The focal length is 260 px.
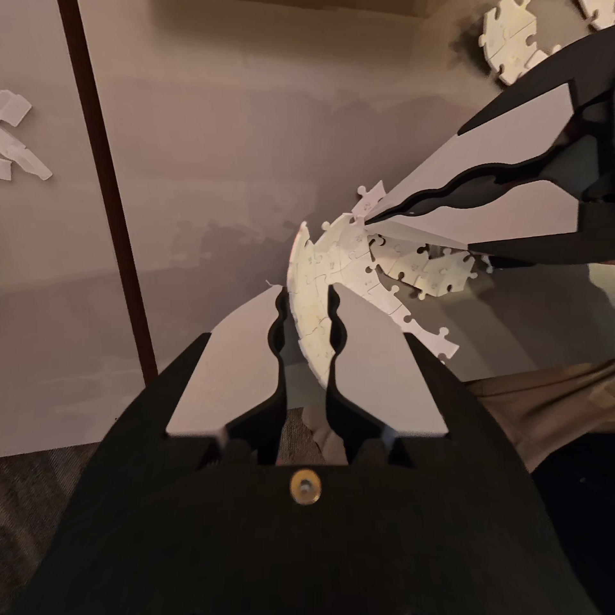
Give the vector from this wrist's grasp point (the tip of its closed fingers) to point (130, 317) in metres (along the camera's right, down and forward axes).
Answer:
(-0.126, 0.017, 0.040)

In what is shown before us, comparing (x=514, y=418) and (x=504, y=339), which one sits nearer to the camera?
(x=504, y=339)

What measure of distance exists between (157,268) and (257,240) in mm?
68

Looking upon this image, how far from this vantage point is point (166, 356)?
0.611 ft

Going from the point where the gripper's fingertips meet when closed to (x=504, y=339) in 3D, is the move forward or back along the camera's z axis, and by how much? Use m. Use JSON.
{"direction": "forward", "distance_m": 0.099}

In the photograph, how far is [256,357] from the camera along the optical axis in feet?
0.272

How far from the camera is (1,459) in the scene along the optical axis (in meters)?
0.854

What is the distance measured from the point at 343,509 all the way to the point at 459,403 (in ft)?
0.139

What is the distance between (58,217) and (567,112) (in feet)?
0.888

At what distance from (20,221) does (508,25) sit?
1.086ft

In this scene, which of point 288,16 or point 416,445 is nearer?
point 416,445

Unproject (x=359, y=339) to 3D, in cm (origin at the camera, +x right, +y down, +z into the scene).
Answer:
(1.8, 1.1, 9.0)

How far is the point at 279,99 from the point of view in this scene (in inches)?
6.21

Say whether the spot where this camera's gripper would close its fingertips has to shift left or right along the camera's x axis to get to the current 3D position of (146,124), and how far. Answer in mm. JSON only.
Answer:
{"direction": "left", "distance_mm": 94}

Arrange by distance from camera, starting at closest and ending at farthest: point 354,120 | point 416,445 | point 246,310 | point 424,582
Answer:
point 424,582 < point 416,445 < point 246,310 < point 354,120

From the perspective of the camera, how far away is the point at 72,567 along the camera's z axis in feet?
0.139

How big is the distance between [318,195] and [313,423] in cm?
28.6

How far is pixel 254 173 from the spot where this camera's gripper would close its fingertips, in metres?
0.087

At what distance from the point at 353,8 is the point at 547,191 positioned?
0.153 meters

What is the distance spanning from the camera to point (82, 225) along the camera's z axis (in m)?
0.164

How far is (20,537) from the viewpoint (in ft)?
3.064

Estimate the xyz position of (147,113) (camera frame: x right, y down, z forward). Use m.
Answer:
(-0.092, -0.111, 0.148)

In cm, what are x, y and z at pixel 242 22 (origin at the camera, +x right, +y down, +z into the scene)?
(-3.6, -16.0, 14.5)

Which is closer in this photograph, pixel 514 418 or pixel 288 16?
pixel 288 16

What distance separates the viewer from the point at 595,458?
28.4cm

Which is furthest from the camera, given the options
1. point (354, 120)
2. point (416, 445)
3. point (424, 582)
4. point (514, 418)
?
point (514, 418)

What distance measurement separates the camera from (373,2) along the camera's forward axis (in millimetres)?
153
